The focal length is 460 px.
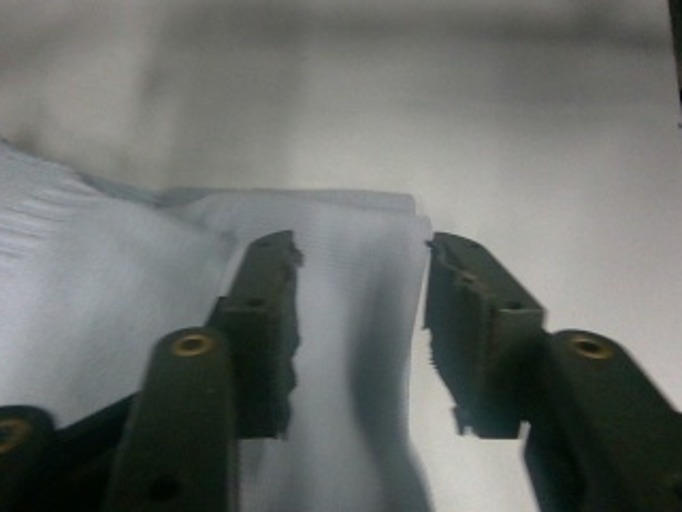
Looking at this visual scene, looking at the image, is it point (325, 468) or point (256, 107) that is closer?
point (325, 468)

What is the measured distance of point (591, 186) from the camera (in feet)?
0.55

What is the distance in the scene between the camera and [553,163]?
171mm

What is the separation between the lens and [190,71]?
0.18 meters

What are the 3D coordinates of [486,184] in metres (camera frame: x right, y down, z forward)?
(0.052, -0.026, 0.169)

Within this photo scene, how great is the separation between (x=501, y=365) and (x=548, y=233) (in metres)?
0.10

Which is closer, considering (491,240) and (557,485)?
(557,485)

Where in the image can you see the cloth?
(28, 321)

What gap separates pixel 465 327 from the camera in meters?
0.09

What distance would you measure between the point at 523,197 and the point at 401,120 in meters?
0.05

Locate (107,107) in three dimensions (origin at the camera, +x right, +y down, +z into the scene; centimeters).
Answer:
(-9.3, -5.9, 18.0)

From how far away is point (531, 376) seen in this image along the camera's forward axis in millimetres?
75

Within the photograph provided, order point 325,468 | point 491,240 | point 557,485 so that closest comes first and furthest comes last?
1. point 557,485
2. point 325,468
3. point 491,240

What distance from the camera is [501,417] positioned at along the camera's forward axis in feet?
0.26

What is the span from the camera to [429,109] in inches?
6.98

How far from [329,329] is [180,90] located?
113 millimetres

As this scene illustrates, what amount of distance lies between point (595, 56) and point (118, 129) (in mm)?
188

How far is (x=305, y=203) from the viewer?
6.20 inches
